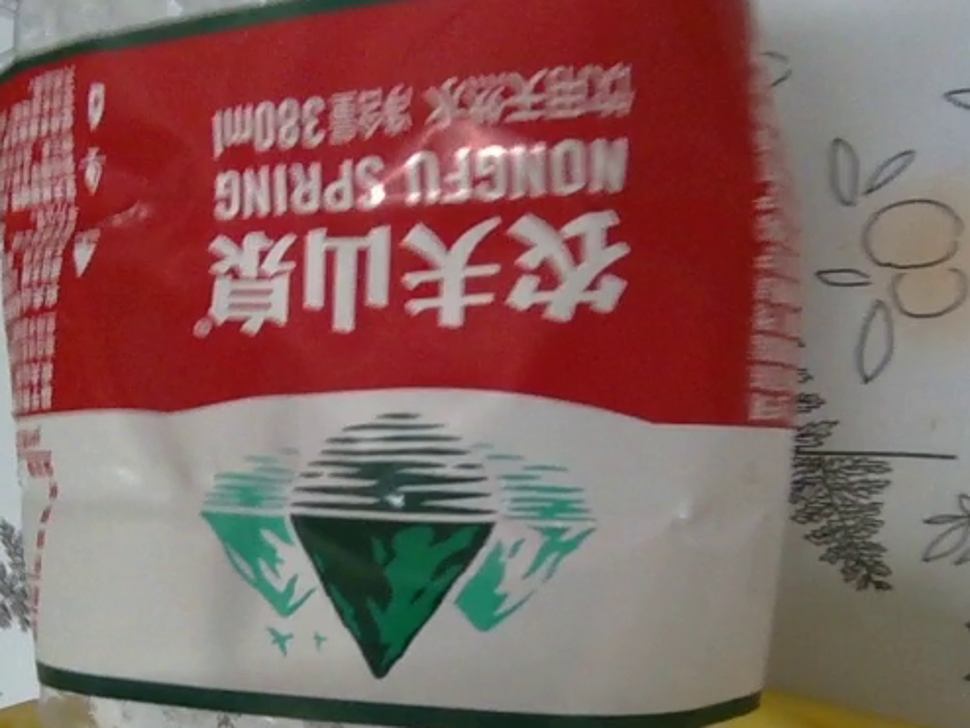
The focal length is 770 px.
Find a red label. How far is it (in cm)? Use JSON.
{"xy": [487, 185], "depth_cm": 6.5}
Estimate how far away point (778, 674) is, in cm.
9.0
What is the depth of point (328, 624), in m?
0.066
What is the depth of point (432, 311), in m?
0.066
